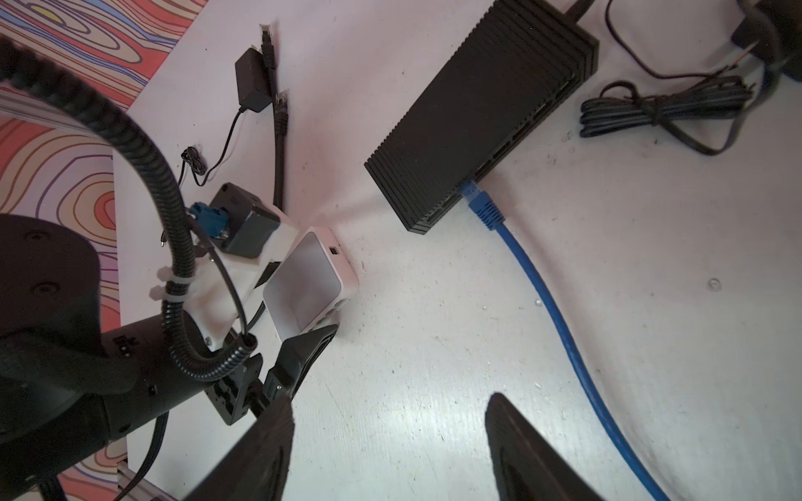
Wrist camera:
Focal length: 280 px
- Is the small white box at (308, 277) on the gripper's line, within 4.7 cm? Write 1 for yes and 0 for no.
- 0
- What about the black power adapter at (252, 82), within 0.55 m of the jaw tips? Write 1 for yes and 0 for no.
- 1
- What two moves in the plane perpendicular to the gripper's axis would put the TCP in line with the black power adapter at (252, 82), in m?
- To line the gripper up with the black power adapter at (252, 82) in its own frame, it should move 0.142 m to the left and 0.103 m up.
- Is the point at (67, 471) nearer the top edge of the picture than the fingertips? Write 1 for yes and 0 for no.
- 0.
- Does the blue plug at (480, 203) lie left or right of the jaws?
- With respect to the fingers, the blue plug at (480, 203) is located on the right.
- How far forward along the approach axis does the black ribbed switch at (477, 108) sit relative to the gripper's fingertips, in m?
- Along the gripper's pointing direction, the black ribbed switch at (477, 108) lies ahead of the fingertips by 0.131 m.
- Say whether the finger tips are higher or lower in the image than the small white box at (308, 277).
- In the image, the finger tips appear lower than the small white box at (308, 277).
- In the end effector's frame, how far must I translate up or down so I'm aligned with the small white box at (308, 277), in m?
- For the arm to point straight at the small white box at (308, 277), its up/down shift in the end effector's frame is 0.055 m down.
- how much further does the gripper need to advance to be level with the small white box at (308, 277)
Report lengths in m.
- The forward offset of the small white box at (308, 277) from the gripper's fingertips along the gripper's pointing direction is 0.167 m.
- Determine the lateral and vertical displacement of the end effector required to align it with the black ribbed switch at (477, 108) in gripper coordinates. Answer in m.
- The in-plane displacement from the gripper axis to the black ribbed switch at (477, 108) amounts to 0.060 m to the right and 0.083 m up.
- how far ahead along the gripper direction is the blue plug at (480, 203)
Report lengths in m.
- The along-axis distance from the fingertips to the blue plug at (480, 203) works out to 0.113 m.
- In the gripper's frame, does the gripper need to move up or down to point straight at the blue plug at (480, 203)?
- For pointing at the blue plug at (480, 203), the required vertical shift in the tool frame is up.
